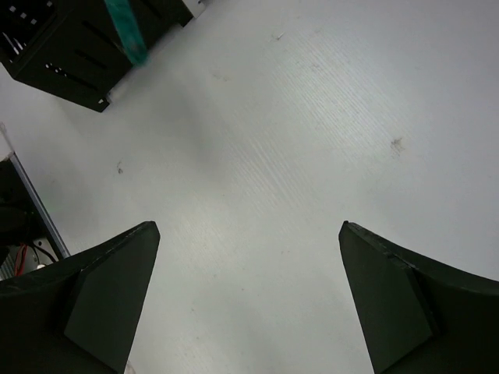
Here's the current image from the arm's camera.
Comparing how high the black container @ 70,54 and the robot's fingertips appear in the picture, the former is higher.
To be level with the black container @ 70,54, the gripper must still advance 0.247 metres.
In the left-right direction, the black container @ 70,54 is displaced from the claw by 0.197 metres to the left.
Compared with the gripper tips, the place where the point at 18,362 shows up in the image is lower.
